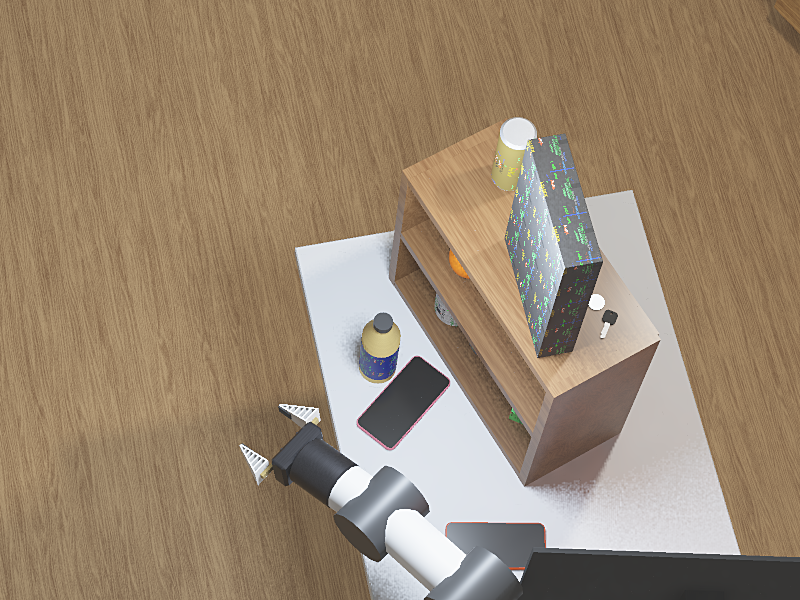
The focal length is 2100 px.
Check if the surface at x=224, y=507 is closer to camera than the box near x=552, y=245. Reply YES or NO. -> NO.
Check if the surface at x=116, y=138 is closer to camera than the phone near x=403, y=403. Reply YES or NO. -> NO.
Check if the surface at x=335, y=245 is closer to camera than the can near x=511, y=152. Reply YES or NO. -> NO.
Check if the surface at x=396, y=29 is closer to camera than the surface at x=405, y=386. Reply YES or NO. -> NO.
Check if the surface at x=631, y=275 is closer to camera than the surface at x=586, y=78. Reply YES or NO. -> YES.
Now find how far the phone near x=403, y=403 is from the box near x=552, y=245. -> 65cm.
